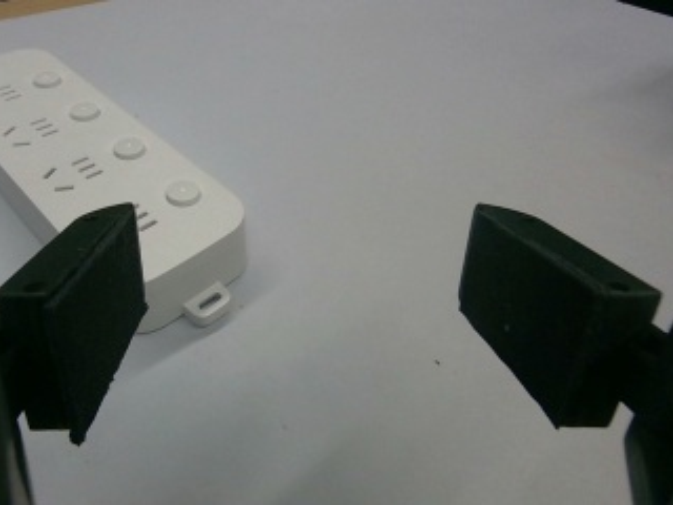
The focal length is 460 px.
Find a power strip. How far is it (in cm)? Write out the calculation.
Pixel: (72, 158)
Edges: (40, 238), (143, 127)
Size in the image = sqrt((143 - 40)^2 + (238 - 127)^2) = 151 px
Real size: about 7.3 cm
Distance = focal length * real size / size in the image = 460 * 7.3 / 151 = 22.2 cm
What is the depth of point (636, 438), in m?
0.068
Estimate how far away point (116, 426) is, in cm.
15.9
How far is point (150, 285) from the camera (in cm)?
16.6
